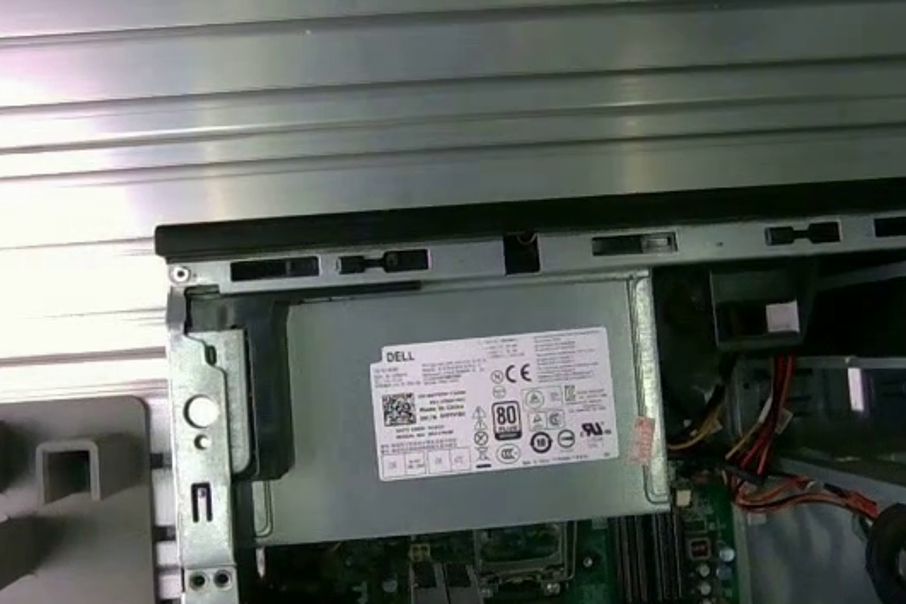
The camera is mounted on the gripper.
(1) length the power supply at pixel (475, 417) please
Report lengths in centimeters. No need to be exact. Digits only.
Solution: 12
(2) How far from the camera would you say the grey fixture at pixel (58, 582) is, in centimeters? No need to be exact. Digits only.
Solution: 36
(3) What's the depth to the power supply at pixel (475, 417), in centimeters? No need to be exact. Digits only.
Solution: 22
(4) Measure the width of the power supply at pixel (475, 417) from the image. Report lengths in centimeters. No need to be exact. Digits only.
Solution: 8
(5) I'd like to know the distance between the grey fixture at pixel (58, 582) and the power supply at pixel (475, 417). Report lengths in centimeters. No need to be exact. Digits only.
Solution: 27
